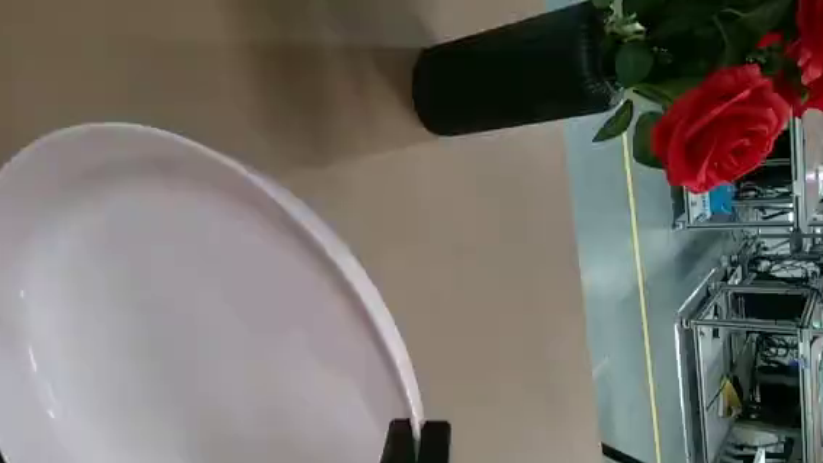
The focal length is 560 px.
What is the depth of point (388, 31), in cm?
54.3
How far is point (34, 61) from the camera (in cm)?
31.8
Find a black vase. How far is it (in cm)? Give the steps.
Position in the image: (531, 70)
Edge pixels: (501, 27), (519, 124)
Apparent size = sqrt((519 - 501)**2 + (124 - 27)**2) = 99 px
Real size ~ 8.9 cm
Depth = focal length * real size / apparent size = 560 * 8.9 / 99 = 50.3 cm
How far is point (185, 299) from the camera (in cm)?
17.9
